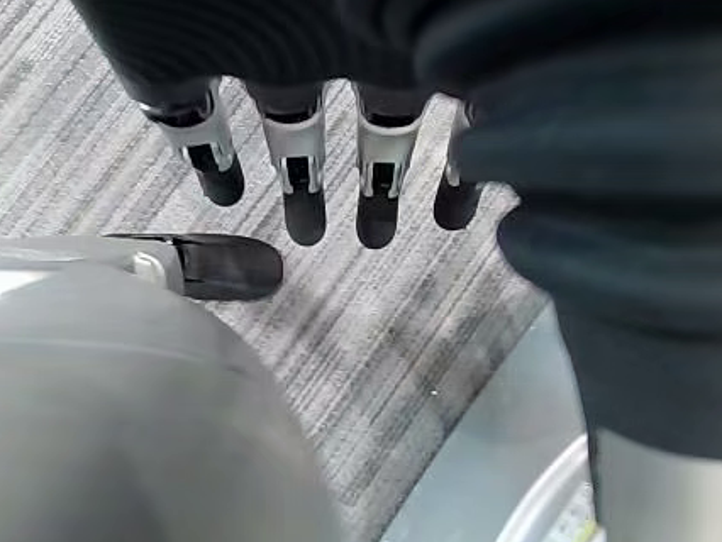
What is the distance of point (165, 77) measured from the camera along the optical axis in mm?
90

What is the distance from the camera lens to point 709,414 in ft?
0.201

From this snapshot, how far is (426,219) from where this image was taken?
592 millimetres

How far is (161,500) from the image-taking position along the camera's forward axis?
0.386 feet

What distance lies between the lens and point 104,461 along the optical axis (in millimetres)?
119

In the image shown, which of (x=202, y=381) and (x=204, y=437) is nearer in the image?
(x=204, y=437)

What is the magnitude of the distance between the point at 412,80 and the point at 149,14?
3.7 cm

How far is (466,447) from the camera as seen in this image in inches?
20.42

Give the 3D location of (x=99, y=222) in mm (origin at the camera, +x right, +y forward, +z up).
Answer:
(-247, 505, 45)

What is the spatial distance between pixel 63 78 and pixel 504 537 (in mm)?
554

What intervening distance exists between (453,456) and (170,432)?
0.440 m

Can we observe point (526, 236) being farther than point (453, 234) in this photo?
No

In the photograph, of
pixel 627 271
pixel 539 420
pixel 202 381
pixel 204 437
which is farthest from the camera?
pixel 539 420

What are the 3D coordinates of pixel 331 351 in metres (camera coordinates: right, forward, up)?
(-0.031, 0.557, -0.086)

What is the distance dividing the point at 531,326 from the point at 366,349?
0.186m

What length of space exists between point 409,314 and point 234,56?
20.17 inches

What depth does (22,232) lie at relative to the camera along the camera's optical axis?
0.487 meters

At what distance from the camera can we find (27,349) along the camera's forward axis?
148 millimetres

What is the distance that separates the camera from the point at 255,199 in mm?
545

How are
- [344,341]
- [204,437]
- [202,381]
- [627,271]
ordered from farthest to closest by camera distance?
[344,341]
[202,381]
[204,437]
[627,271]

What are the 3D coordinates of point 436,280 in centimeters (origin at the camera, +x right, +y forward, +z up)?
(8.5, 59.2, -1.1)

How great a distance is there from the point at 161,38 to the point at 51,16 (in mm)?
536

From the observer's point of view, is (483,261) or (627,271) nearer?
(627,271)
